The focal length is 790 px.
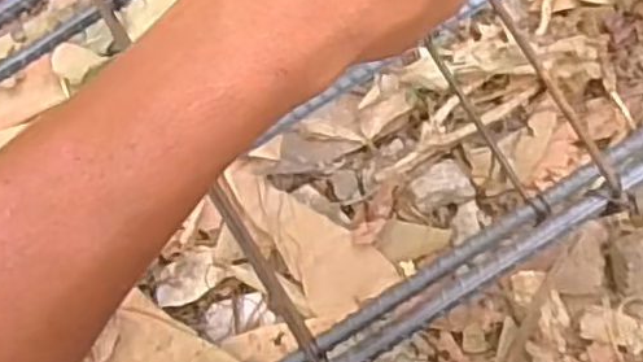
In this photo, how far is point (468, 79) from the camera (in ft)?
1.787

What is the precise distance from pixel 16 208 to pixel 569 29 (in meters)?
0.446

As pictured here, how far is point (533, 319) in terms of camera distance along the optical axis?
21.32 inches

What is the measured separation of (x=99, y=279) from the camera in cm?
20.6

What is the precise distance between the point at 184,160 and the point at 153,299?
0.341 metres

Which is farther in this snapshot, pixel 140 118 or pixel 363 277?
pixel 363 277

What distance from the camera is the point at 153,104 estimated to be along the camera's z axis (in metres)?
0.213

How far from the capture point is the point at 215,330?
0.546m

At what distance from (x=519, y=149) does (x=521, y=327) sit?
11.6 cm

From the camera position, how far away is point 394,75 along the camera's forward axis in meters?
0.537

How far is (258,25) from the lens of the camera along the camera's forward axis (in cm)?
22.6

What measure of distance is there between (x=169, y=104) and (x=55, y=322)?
0.064 metres

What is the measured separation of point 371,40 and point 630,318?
1.234 feet

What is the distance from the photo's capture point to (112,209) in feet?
0.669

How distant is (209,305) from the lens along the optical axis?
21.52 inches

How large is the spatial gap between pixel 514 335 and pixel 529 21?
0.212 meters

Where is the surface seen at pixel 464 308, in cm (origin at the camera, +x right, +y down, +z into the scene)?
(9.3, 8.3, 55.0)

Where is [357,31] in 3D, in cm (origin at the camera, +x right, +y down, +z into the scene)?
(1.1, -4.6, 24.0)

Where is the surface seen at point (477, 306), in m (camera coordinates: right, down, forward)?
(0.101, 0.081, 0.548)
